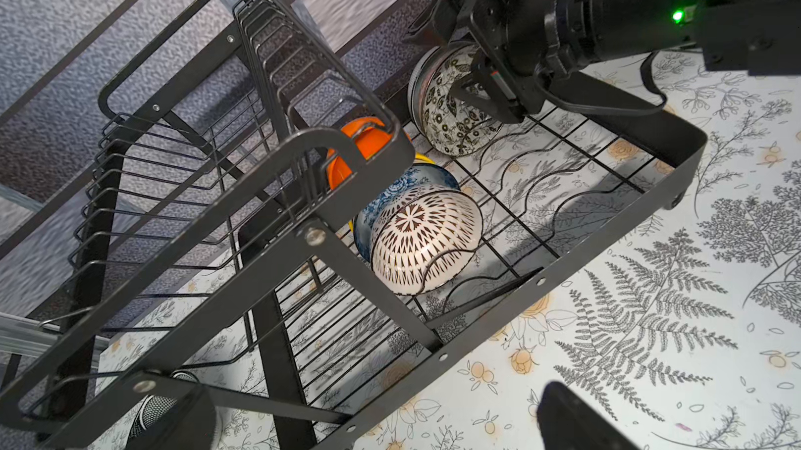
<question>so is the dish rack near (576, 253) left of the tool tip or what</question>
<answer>No</answer>
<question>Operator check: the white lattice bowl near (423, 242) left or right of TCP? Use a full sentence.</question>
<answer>To grasp the white lattice bowl near (423, 242), the jaws have to slide right.</answer>
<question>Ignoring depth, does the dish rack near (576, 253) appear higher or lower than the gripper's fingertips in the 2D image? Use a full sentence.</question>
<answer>The dish rack near (576, 253) is higher in the 2D image.</answer>
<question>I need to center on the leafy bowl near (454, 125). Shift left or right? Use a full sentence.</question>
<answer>Horizontally, the leafy bowl near (454, 125) is offset from the gripper to the right.</answer>
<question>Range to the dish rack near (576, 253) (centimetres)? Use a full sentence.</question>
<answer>The dish rack near (576, 253) is at a depth of 26.1 cm.</answer>
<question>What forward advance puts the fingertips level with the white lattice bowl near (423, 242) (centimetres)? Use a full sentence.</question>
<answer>Along where the gripper points, the separation between its tips and the white lattice bowl near (423, 242) is 20.9 cm.</answer>
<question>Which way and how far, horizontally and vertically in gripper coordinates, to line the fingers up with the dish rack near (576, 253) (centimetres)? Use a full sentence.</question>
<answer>Aligning the claw with the dish rack near (576, 253) in the gripper's own frame takes 15.8 cm right and 5.8 cm down.</answer>
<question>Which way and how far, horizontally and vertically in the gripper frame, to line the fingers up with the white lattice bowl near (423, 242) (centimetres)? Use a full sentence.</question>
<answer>The alignment correction needed for the white lattice bowl near (423, 242) in the tool frame is 4.8 cm right and 8.3 cm down.</answer>
